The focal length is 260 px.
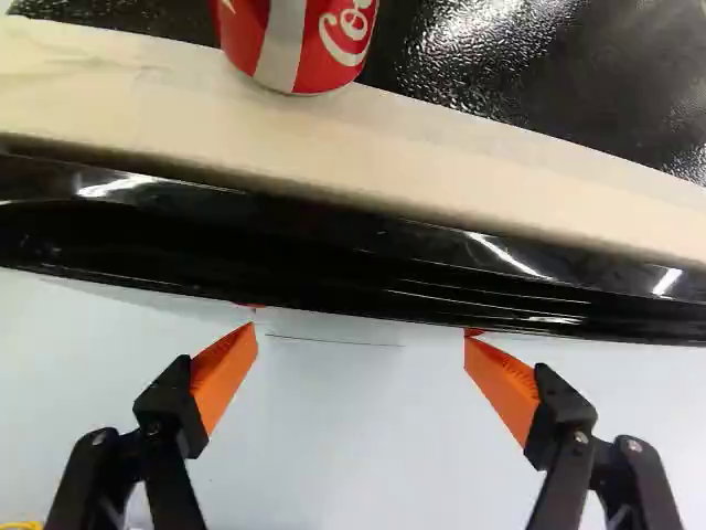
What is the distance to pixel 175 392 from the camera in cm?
11.6

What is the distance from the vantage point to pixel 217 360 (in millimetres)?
140

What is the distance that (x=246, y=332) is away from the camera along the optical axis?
0.166 metres

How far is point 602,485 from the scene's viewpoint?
100mm

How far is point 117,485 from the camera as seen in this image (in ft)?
0.326

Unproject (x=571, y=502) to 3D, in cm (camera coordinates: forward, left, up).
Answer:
(7.9, -6.5, -7.1)

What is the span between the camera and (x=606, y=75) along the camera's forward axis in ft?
0.566

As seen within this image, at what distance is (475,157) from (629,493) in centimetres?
13.7

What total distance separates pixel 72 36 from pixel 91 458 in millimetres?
162

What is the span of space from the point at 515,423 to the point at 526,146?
0.134 meters

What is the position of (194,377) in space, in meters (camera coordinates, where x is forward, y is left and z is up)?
(0.128, 0.082, -0.049)

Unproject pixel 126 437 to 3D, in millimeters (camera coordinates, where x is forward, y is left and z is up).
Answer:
(105, 96, -66)

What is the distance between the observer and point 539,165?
12.8cm

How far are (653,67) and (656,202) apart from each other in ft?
0.483

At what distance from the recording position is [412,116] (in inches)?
4.70

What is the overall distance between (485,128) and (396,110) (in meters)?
0.045

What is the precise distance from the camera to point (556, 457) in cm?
9.4

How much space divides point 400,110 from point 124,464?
7.31 inches
